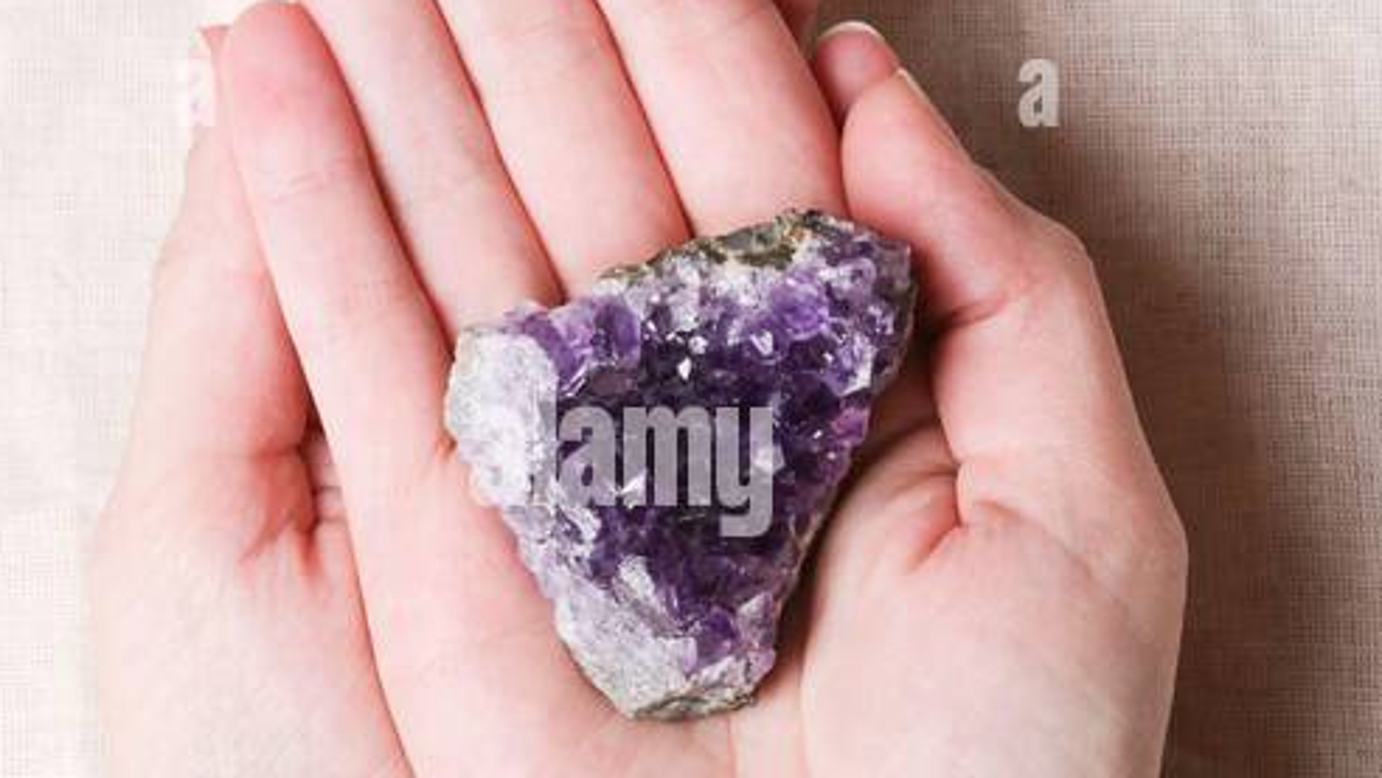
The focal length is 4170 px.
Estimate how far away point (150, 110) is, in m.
0.553
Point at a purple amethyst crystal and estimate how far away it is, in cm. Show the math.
Location: (683, 442)
Opposite edges: (568, 647), (815, 212)
Apparent span = sqrt((815 - 568)^2 + (647 - 212)^2) = 500 px
Physical span ≈ 5.8 cm
Distance = focal length * physical span / apparent span = 4170 * 5.8 / 500 = 48.4 cm
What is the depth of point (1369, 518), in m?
0.542
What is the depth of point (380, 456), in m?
0.501
